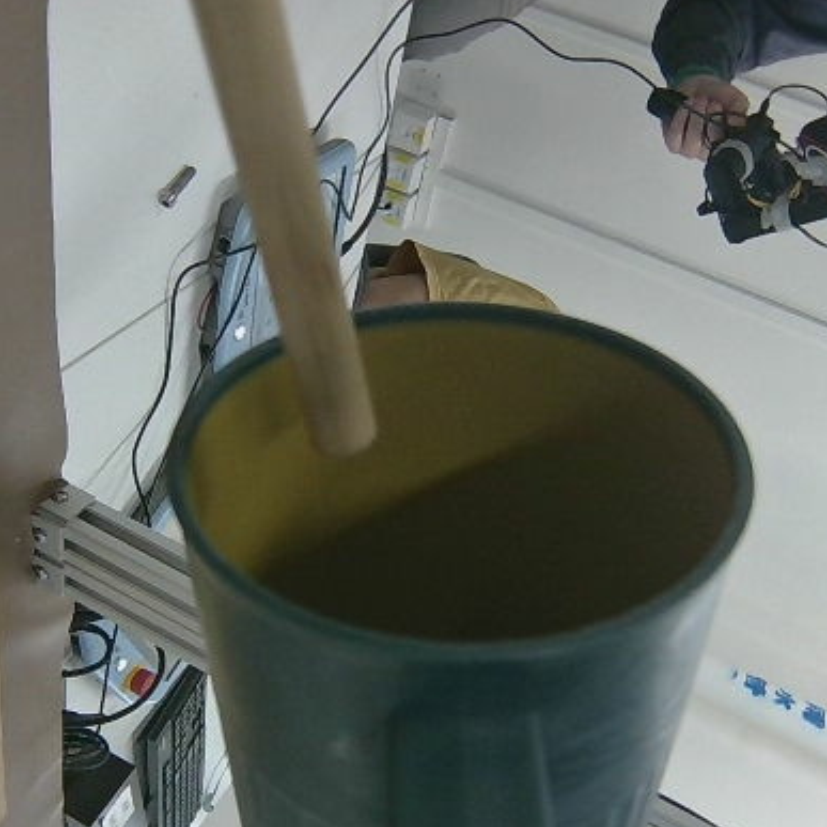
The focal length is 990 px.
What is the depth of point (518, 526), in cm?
17.7
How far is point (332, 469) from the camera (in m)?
0.174
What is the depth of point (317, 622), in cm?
10.6
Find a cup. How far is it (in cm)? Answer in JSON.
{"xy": [454, 616], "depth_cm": 19.0}
